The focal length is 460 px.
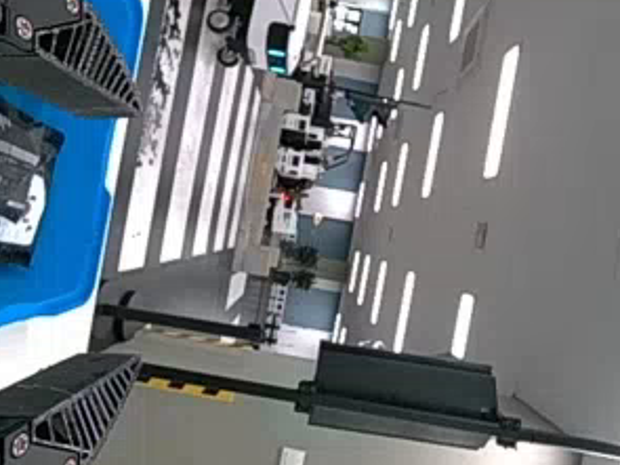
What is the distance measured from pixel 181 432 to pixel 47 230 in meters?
2.30

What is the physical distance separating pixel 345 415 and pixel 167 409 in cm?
114.6

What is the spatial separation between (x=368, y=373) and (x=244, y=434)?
40.52 inches

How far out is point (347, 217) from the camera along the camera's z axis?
1163.8cm

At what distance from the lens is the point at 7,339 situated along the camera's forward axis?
45.8 centimetres

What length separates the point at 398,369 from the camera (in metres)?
1.79

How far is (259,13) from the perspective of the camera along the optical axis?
3.43 m

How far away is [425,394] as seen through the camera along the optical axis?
1752 millimetres

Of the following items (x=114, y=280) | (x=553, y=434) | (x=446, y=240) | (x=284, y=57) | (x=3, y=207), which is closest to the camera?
(x=3, y=207)

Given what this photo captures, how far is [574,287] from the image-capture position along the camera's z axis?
110.47 inches

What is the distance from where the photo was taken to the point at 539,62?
3.91 meters

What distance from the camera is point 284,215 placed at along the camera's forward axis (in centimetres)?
984.7

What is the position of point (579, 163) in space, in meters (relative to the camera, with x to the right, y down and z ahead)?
(1.776, -0.459, 3.015)

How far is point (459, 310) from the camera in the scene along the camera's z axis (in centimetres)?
467.9

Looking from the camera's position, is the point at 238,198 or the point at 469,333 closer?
the point at 469,333

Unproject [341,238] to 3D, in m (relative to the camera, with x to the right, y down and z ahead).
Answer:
(0.800, 0.163, 11.642)

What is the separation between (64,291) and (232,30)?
3.52 metres

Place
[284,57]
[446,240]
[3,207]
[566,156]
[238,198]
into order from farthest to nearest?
[238,198] → [446,240] → [284,57] → [566,156] → [3,207]

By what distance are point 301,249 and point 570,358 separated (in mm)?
9127

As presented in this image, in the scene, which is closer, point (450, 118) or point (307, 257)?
point (450, 118)

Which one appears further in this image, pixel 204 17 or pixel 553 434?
pixel 204 17

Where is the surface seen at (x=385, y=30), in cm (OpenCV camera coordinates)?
(175.8, -470.4, 1061.4)

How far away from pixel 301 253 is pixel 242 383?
9.97 metres
